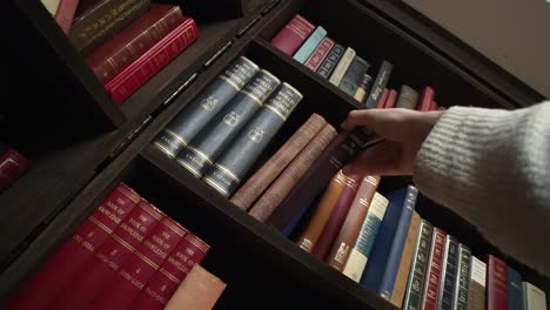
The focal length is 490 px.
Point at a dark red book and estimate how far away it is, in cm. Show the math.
Location: (133, 41)
Edges: (93, 71), (179, 7)
Size in pixels = sqrt((179 - 93)^2 + (71 - 7)^2) = 107 px
Physical size: about 19.4 cm
Depth = focal length * physical size / size in pixels = 490 * 19.4 / 107 = 88.8 cm
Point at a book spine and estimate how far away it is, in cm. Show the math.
Location: (320, 176)
Edges: (273, 227), (364, 128)
Size in pixels = sqrt((364 - 273)^2 + (227 - 128)^2) = 134 px
Physical size: about 26.0 cm
Depth = focal length * physical size / size in pixels = 490 * 26.0 / 134 = 95.1 cm
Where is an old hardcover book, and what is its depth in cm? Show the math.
Location: (252, 141)
Edges: (214, 188), (294, 88)
Size in pixels = sqrt((294 - 214)^2 + (188 - 88)^2) = 128 px
Physical size: about 24.6 cm
Depth = focal length * physical size / size in pixels = 490 * 24.6 / 128 = 94.2 cm
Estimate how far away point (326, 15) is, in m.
1.335
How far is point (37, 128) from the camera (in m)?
0.850
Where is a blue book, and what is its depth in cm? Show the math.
Location: (398, 242)
Edges: (383, 297), (411, 186)
Size in pixels = sqrt((411 - 383)^2 + (297 - 186)^2) = 114 px
Physical size: about 23.5 cm
Depth = focal length * physical size / size in pixels = 490 * 23.5 / 114 = 101.0 cm
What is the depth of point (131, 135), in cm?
83.9
